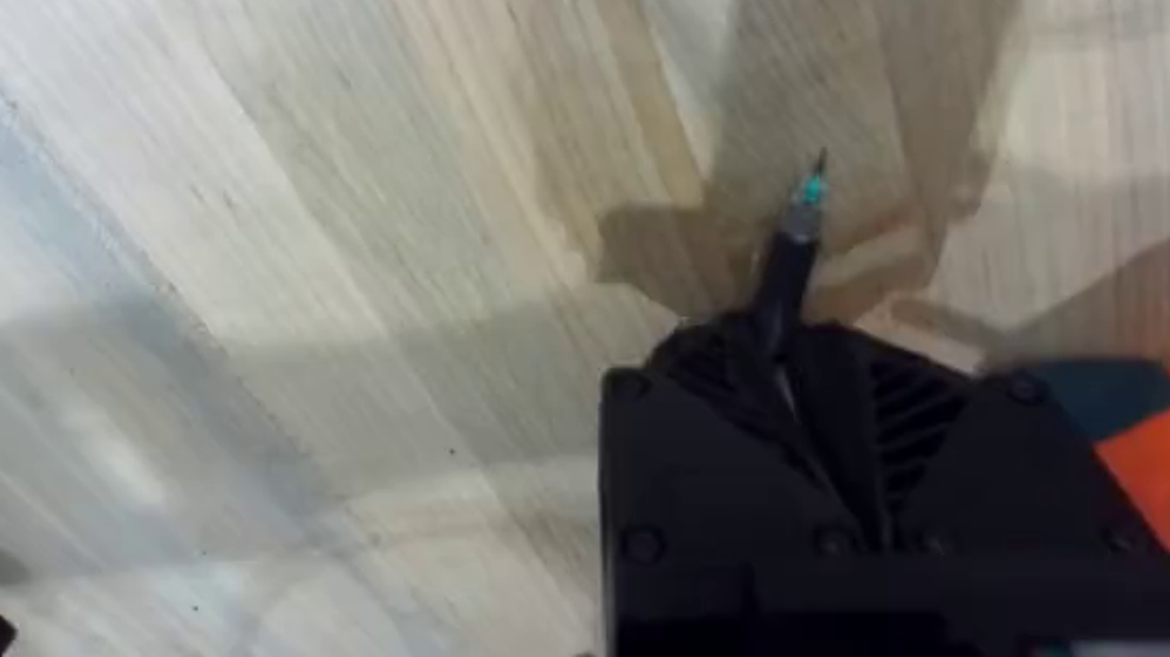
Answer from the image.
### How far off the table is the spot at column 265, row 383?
It's 0.0 centimetres up.

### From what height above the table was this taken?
It's 16.5 centimetres up.

